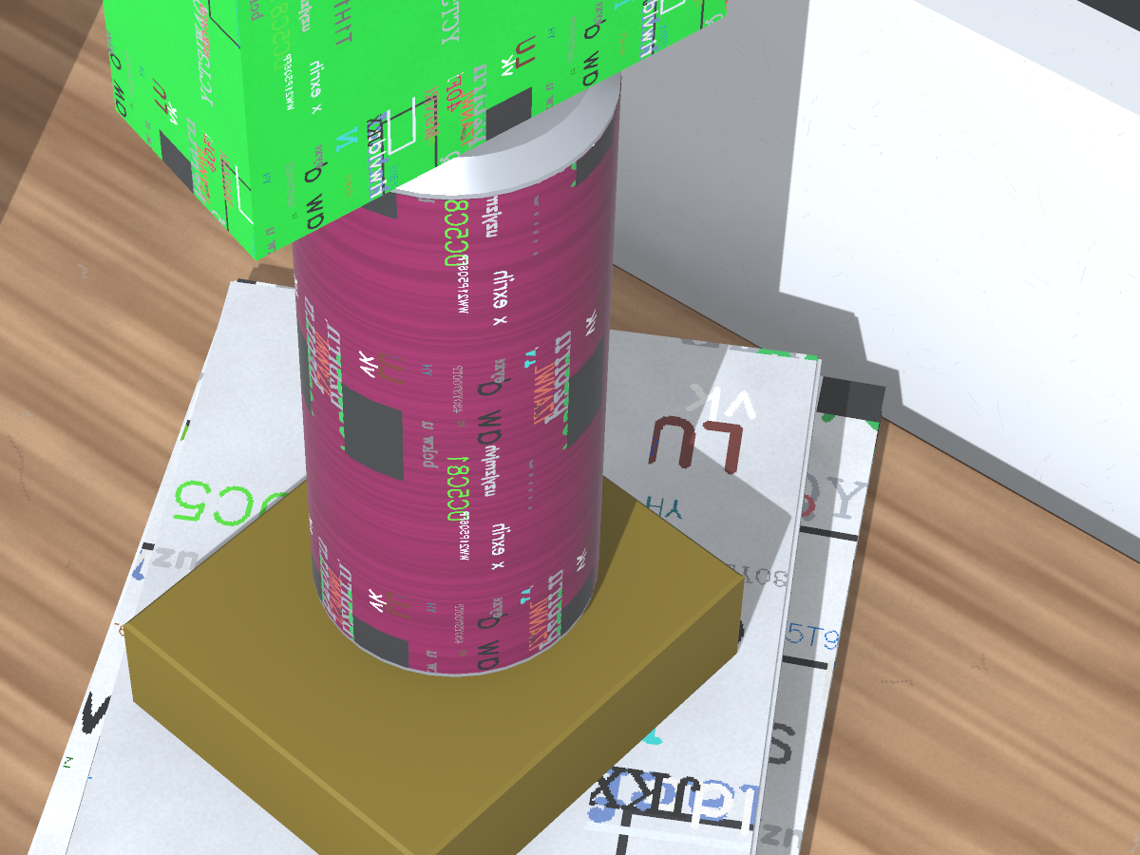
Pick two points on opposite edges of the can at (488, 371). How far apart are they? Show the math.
True size ≈ 5.2 cm
Edges: (299, 363), (606, 377)
Size in the image = √((606 - 299)² + (377 - 363)²) = 307 px
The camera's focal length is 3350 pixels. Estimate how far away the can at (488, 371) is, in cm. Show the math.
Distance from the camera = focal length · true size / size in the image = 3350 · 5.2 / 307 = 56.7 cm
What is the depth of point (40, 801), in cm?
66.2
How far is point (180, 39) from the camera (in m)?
0.47
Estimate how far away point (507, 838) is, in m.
0.61
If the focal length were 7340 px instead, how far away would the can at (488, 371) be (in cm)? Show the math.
Distance from the camera = focal length · true size / size in the image = 7340 · 5.2 / 307 = 124.3 cm
